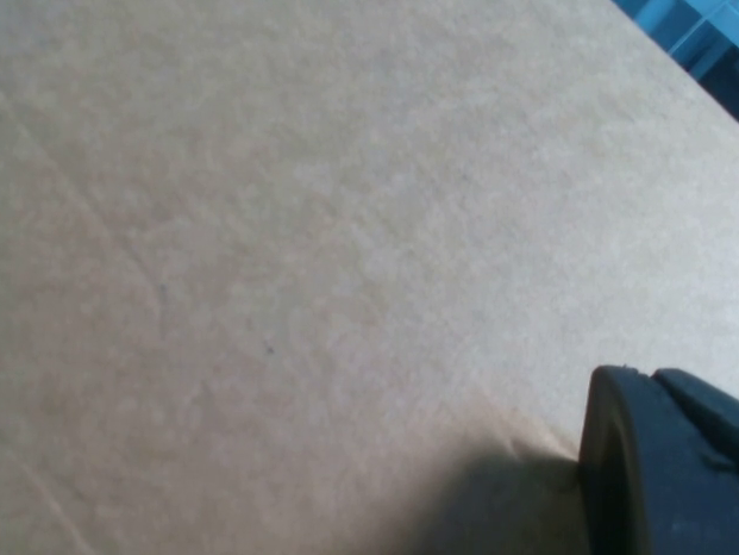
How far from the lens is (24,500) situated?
130 mm

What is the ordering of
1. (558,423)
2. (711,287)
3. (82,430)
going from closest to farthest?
(82,430)
(558,423)
(711,287)

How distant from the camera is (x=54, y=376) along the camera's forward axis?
143 millimetres

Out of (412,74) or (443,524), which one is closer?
(443,524)

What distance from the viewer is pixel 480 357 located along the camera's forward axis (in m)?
0.183

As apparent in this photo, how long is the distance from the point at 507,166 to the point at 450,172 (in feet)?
0.074

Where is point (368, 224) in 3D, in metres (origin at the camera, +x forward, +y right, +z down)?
(0.194, 0.000, -0.014)

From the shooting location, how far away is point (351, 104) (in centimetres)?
21.8

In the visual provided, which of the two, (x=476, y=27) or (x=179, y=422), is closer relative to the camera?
(x=179, y=422)

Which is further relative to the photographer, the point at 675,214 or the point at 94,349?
the point at 675,214

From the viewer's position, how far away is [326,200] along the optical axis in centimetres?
19.3

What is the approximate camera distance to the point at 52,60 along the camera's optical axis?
186 mm

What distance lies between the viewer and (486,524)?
0.521ft

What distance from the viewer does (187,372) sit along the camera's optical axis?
0.153 metres

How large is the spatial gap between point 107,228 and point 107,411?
0.145 feet

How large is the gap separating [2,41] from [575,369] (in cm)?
16.9

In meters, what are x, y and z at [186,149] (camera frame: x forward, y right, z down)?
(0.186, -0.047, -0.033)

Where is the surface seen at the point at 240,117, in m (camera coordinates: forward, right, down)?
(0.199, -0.035, -0.044)

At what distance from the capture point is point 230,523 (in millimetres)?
140

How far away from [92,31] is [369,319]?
10.8 centimetres

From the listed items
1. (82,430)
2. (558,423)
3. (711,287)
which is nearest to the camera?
(82,430)

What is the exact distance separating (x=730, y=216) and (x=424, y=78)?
117mm

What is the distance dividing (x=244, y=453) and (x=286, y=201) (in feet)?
0.225
